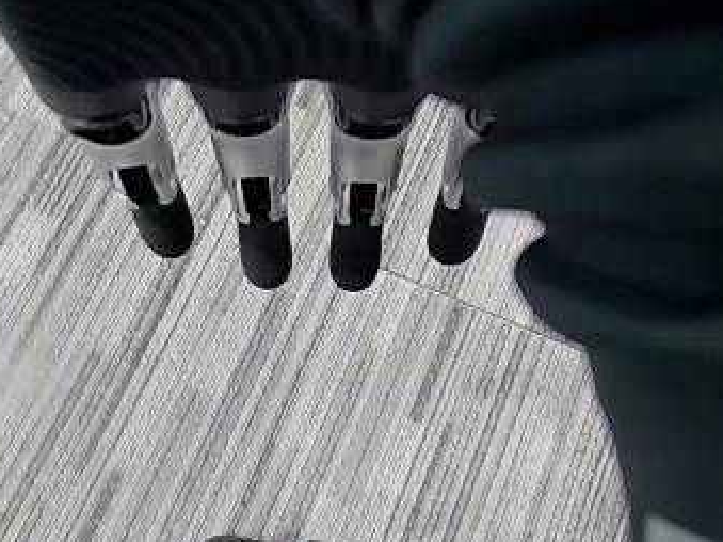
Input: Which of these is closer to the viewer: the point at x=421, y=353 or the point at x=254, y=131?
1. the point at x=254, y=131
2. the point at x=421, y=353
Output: 1. the point at x=254, y=131
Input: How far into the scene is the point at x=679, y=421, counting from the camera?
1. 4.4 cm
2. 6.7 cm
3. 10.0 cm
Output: 2. 6.7 cm
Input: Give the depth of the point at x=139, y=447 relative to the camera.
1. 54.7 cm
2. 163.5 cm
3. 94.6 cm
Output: 1. 54.7 cm
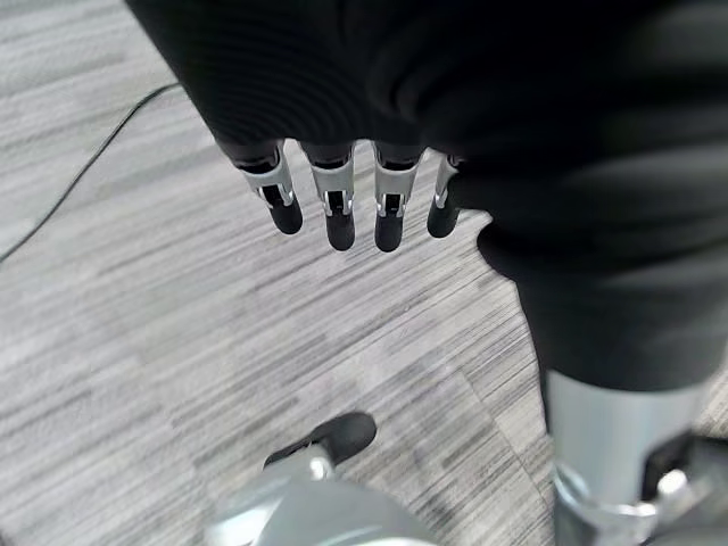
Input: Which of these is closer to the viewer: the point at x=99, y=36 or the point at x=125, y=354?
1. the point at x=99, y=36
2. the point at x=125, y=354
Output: 2. the point at x=125, y=354
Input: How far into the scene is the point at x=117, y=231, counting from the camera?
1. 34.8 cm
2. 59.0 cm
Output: 2. 59.0 cm
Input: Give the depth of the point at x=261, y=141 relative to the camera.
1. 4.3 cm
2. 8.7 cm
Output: 2. 8.7 cm
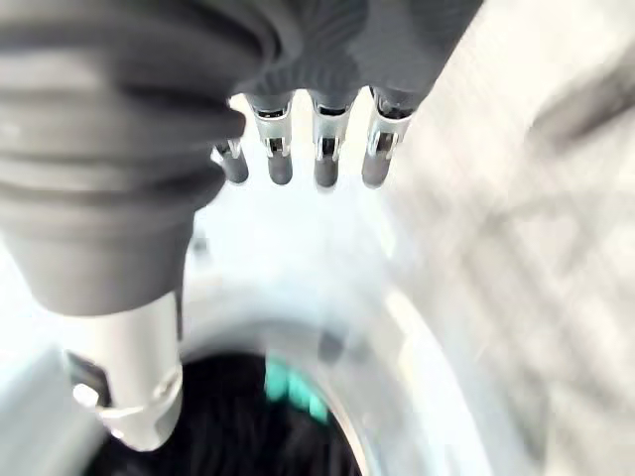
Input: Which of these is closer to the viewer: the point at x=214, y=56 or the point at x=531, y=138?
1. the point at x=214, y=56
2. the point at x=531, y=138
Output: 1. the point at x=214, y=56
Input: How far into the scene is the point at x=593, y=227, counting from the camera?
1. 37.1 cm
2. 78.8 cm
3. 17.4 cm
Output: 1. 37.1 cm
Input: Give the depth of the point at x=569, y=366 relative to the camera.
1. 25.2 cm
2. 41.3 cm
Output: 2. 41.3 cm
